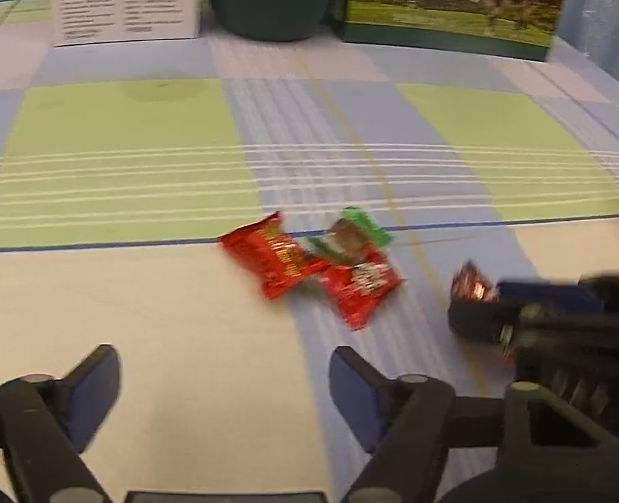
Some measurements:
Operator: closer one? point <471, 46> / point <174, 262>
Tell me briefly.
Robot: Going with point <174, 262>.
Operator: Relative to the camera, is point <349, 273> nearer than point <176, 133>?
Robot: Yes.
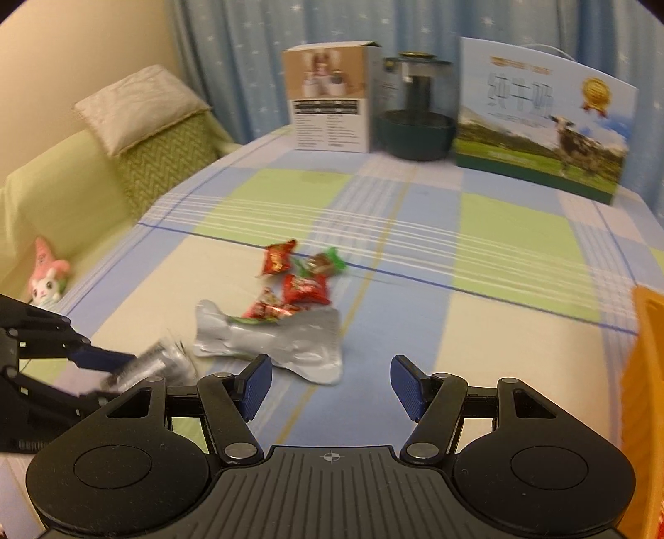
Operator: closer one? point <196, 513> / point <86, 191>
Tell me briefly.
Robot: Going with point <196, 513>.
Operator: Relative to the camera, is point <164, 94> nearer than point <430, 300>?
Robot: No.
